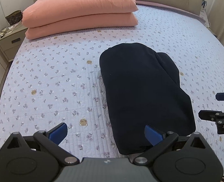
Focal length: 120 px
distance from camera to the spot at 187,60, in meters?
0.447 m
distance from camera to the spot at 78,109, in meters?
0.278 m
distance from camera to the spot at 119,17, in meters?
0.474 m
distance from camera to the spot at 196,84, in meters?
0.375 m
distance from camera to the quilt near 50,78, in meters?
0.319 m
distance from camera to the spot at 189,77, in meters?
0.390 m
